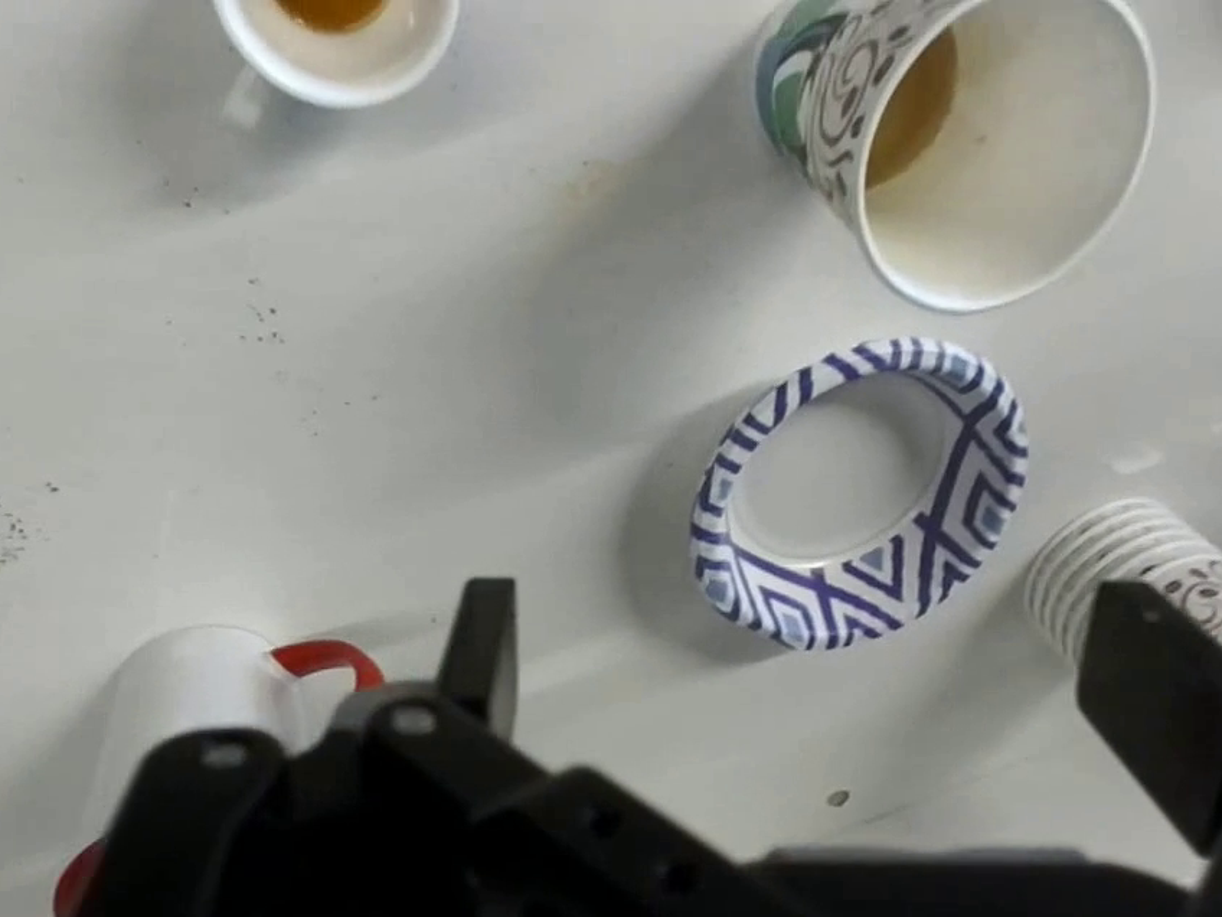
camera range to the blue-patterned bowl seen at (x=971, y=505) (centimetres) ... 47
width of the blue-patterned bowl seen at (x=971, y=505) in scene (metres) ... 0.15
